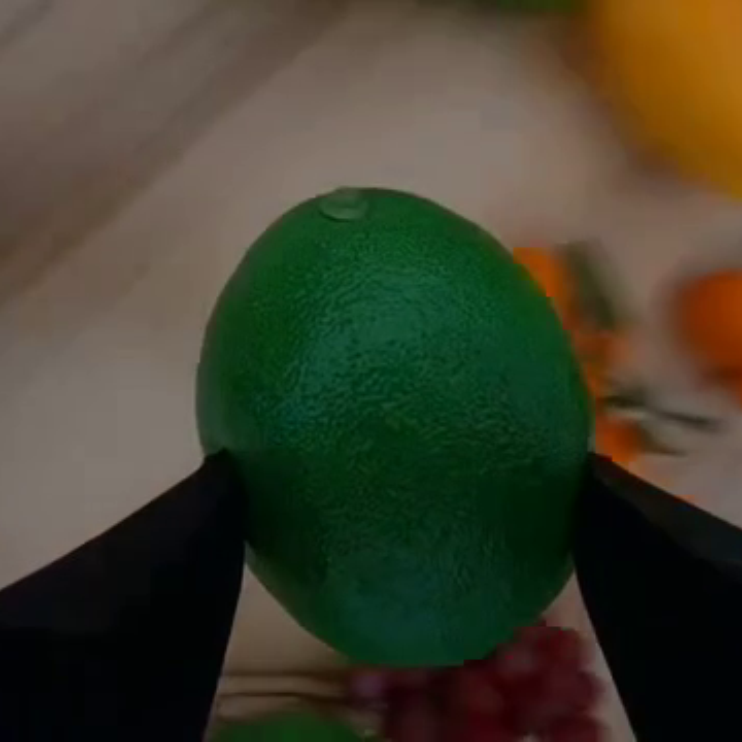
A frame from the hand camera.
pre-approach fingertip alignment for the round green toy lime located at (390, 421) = 0.005 m to the left and 0.019 m up
